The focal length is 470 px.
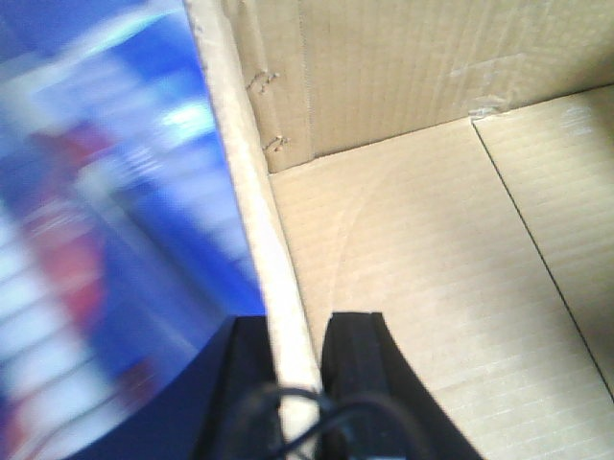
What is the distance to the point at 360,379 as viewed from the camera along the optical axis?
0.081 meters

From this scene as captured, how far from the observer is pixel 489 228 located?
30.4 cm

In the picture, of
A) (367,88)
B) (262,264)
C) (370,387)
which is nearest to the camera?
(370,387)

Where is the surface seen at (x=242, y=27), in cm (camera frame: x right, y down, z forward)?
(-2.1, -7.3, 19.0)

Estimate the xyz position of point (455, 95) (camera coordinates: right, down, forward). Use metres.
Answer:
(0.103, -0.074, 0.308)

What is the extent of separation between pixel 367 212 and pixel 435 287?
0.063 m

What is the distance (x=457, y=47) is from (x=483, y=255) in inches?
4.98

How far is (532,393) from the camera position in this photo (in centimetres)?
26.3

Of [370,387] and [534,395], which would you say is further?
[534,395]

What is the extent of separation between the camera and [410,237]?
30.5 cm

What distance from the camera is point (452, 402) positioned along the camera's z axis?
0.263 meters

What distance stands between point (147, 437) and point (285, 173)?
267mm

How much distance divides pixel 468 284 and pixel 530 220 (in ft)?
0.197

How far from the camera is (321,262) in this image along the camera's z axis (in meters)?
0.294

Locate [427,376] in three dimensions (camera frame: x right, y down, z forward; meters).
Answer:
(0.074, 0.094, 0.269)

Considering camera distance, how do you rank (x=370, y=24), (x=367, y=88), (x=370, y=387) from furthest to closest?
(x=367, y=88), (x=370, y=24), (x=370, y=387)

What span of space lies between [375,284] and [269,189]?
0.187m

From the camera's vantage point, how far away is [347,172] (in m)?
0.323

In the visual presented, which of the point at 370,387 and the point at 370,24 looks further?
the point at 370,24

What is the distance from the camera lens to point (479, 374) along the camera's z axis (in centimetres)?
26.9

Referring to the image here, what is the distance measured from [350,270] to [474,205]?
0.310 ft

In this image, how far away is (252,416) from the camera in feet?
0.254

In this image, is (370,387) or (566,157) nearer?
(370,387)
